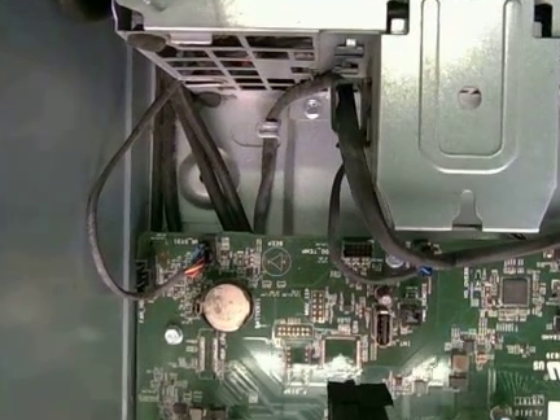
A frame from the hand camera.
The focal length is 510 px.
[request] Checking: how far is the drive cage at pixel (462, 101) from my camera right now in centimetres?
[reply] 13.3 cm.
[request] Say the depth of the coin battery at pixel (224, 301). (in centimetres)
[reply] 21.6 cm.
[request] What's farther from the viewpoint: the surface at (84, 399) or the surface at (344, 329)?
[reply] The surface at (344, 329).
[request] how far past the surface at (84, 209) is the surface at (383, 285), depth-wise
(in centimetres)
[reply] 3.3 cm.
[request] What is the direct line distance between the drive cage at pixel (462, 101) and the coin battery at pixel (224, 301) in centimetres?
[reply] 12.9 cm.
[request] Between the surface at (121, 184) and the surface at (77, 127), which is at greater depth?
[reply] The surface at (121, 184).
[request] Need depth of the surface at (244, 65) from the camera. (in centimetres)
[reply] 18.1 cm.
